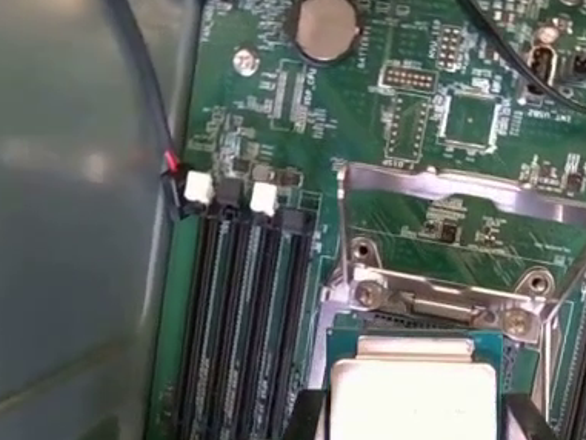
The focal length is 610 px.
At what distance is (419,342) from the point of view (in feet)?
0.489

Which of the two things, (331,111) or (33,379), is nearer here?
(33,379)

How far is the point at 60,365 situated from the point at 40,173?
0.053 m

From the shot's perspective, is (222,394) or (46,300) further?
(222,394)

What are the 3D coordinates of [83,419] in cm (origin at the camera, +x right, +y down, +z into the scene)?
(-6.0, 5.8, 18.1)

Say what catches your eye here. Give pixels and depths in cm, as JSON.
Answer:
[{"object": "cpu", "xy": [409, 439], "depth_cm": 13.8}, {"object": "motherboard", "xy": [491, 99], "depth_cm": 18.3}]

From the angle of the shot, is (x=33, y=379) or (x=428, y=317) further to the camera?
(x=428, y=317)

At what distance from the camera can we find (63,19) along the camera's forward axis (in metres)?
0.140

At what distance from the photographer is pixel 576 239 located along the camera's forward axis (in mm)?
178

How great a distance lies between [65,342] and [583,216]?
5.19 inches

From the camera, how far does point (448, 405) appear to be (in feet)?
0.449

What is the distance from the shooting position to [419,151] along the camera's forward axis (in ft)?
0.619

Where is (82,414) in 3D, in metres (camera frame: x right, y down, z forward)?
(-0.060, 0.056, 0.179)

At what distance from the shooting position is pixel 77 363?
0.171 metres

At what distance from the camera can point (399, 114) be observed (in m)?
0.189

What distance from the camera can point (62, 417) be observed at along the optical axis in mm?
169

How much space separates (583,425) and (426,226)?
8.0cm

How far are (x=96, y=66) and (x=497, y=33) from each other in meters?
0.102
